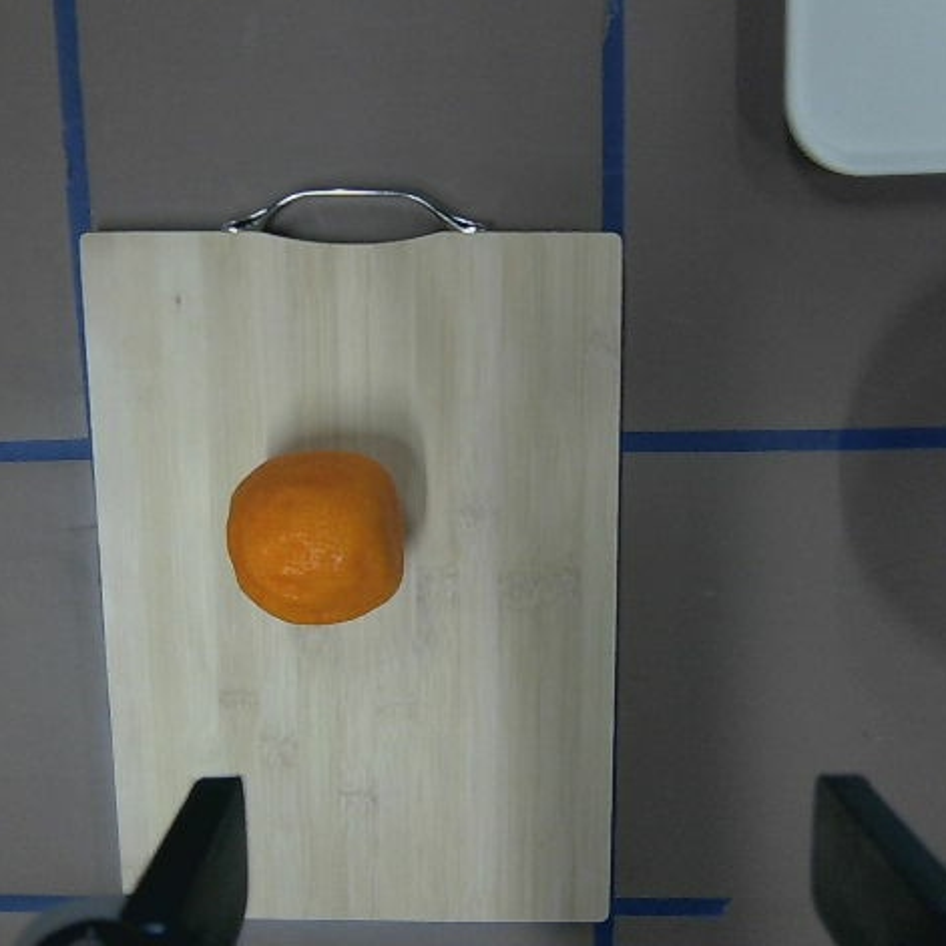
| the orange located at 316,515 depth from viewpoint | 339 millimeters |
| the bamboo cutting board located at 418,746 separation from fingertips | 268 millimeters |
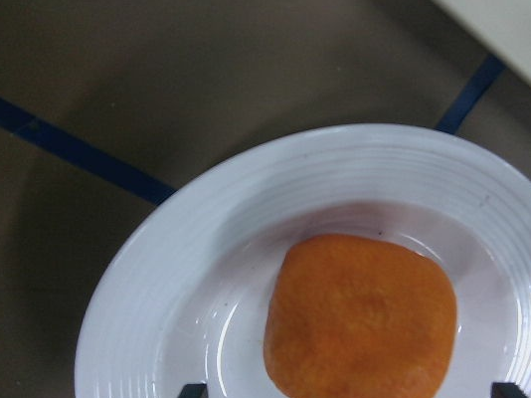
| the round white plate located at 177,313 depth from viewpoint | 189 millimeters |
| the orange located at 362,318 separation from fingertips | 30 millimeters |
